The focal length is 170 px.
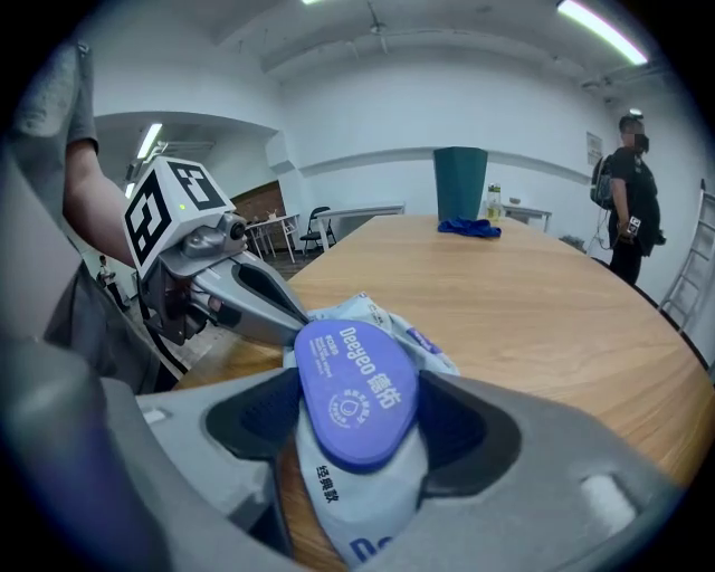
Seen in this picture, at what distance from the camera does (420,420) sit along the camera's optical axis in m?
0.074

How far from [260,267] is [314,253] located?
2855 millimetres

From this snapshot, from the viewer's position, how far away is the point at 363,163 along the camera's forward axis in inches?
82.09

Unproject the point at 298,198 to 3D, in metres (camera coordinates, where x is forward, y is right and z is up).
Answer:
(2.448, -0.988, 1.420)

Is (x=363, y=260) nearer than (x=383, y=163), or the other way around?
(x=363, y=260)

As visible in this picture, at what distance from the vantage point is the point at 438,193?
1.959 feet

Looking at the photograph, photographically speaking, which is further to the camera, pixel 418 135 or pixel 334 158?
pixel 334 158

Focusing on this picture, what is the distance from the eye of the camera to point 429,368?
0.103 metres

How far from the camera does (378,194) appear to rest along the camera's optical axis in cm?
228.5

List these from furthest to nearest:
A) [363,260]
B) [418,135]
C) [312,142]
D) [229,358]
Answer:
[312,142] → [418,135] → [363,260] → [229,358]

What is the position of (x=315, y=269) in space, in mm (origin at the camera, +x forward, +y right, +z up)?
(332, -90, 33)

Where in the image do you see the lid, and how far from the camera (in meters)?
[355,385], 0.087 meters

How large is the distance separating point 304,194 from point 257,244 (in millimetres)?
1384

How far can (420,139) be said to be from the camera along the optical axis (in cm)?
169.7

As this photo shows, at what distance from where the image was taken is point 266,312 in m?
0.122

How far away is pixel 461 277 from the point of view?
24.0 cm

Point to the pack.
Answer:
(359, 503)

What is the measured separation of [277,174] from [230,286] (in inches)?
121.99

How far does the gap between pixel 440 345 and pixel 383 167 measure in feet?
8.485
